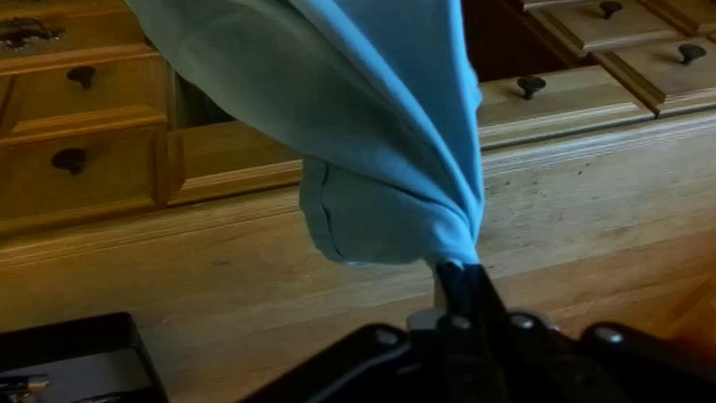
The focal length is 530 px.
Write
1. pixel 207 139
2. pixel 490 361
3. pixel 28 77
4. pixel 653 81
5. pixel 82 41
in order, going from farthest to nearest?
1. pixel 82 41
2. pixel 28 77
3. pixel 653 81
4. pixel 207 139
5. pixel 490 361

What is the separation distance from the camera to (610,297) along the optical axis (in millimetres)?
784

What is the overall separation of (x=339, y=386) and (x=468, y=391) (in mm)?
25

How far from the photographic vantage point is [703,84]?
60.6 cm

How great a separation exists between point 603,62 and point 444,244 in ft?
1.937

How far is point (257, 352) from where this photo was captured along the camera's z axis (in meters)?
0.637

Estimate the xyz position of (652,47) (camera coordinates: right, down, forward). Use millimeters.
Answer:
(370, -193, 674)

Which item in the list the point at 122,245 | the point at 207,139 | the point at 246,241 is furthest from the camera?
the point at 207,139

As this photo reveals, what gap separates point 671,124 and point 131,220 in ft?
1.804

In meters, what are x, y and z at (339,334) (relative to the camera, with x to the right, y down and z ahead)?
(-0.023, 0.166, 0.656)

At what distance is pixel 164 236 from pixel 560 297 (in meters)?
0.547

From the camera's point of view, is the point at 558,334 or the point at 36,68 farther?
the point at 36,68

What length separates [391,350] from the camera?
4.42 inches

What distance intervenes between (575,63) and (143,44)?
558mm

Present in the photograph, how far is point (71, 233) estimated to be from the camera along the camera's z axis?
0.460 metres

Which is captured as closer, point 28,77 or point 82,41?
point 28,77

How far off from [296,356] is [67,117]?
0.382 meters

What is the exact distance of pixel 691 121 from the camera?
57.1 centimetres

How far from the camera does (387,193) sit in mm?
170

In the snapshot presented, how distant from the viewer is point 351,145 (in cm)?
17.1

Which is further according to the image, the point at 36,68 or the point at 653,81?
the point at 36,68

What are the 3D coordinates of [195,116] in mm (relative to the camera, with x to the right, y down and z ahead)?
(-192, -100, 642)

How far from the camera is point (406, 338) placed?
0.118 metres
